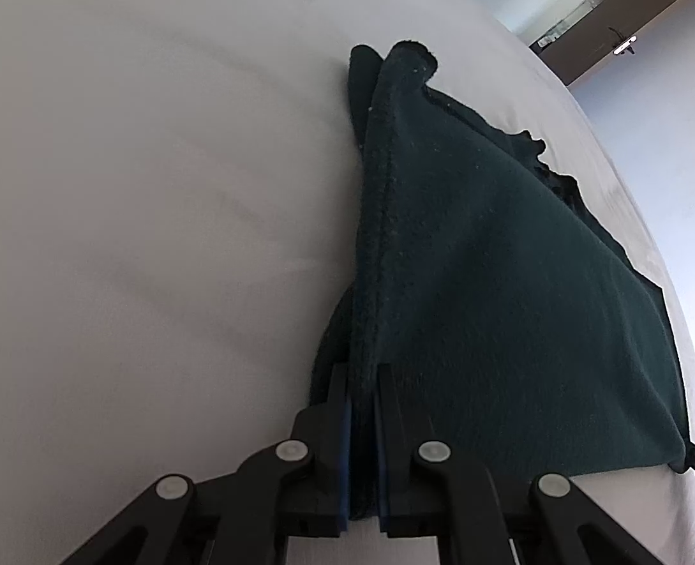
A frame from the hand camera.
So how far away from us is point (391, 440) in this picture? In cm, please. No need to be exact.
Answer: 8 centimetres.
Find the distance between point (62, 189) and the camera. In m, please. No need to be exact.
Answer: 0.08 metres.
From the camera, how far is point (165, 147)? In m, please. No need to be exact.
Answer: 0.10 metres.
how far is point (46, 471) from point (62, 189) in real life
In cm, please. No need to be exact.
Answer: 7 centimetres.
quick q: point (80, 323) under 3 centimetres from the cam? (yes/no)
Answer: No.
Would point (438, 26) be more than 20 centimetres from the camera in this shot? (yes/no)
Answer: Yes.
